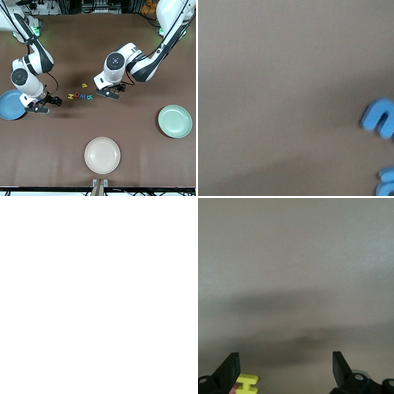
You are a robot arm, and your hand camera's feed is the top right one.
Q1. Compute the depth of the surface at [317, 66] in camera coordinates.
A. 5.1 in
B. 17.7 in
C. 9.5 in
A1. C.

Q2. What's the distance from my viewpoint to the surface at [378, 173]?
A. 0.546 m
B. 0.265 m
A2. B.

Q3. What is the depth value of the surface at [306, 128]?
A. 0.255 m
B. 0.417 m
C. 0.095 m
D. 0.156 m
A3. A.

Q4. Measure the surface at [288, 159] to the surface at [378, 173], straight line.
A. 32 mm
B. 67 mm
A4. B.

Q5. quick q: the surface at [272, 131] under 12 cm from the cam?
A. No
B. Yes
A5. A.

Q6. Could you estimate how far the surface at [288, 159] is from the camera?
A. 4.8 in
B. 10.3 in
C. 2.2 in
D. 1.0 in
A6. B.

